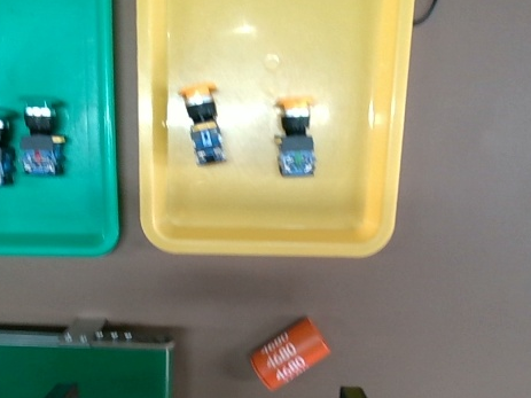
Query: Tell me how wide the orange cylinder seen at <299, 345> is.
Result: roughly 4.8 cm
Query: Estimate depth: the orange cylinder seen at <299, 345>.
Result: roughly 48.2 cm
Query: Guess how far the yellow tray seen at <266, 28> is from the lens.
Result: roughly 44.7 cm
